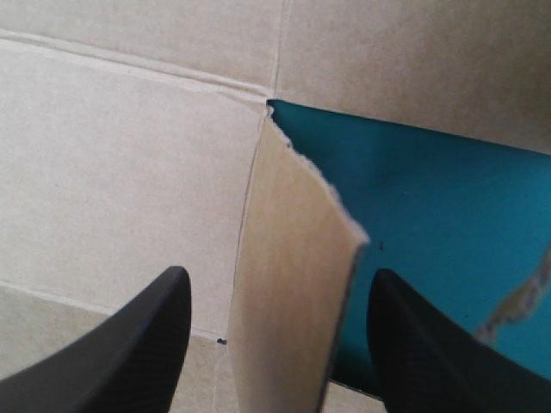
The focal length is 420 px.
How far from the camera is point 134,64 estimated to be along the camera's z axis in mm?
146

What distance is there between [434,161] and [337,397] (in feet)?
0.44

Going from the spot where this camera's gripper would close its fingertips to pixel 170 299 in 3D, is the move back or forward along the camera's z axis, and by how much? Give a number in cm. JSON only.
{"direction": "back", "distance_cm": 2.2}

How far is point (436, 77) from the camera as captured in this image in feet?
0.42

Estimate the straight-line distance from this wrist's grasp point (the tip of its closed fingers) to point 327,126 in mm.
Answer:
59

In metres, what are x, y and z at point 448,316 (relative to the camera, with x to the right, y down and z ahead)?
(0.071, 0.053, 0.174)

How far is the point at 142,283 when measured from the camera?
20.0cm

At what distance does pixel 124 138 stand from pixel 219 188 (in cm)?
4.1

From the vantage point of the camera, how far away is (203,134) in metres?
0.15

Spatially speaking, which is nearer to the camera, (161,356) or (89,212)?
(161,356)

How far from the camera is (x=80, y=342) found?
0.08 m

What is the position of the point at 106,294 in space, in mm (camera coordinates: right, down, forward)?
(-82, 53, 209)

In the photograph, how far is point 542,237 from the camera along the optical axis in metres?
0.15

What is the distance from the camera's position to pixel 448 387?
2.81 inches

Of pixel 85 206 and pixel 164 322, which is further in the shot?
pixel 85 206

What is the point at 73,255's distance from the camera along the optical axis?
0.20m

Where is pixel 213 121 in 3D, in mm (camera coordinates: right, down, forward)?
(-21, -23, 150)

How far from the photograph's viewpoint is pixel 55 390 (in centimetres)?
6.3

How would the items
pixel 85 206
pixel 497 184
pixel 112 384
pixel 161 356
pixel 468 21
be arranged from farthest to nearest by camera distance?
pixel 85 206, pixel 497 184, pixel 468 21, pixel 161 356, pixel 112 384

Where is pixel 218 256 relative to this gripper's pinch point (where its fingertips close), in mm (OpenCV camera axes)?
(-25, -2, 59)

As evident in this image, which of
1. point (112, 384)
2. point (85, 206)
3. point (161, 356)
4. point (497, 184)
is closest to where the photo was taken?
point (112, 384)

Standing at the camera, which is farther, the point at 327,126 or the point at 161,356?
the point at 327,126

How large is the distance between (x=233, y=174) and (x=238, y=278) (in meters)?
0.05

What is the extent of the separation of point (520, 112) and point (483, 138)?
0.49 inches

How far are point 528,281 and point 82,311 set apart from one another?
0.666 feet

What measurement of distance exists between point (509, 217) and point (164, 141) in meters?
0.12

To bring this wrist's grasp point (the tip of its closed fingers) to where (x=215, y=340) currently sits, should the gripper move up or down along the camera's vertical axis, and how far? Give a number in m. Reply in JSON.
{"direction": "down", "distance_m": 0.044}
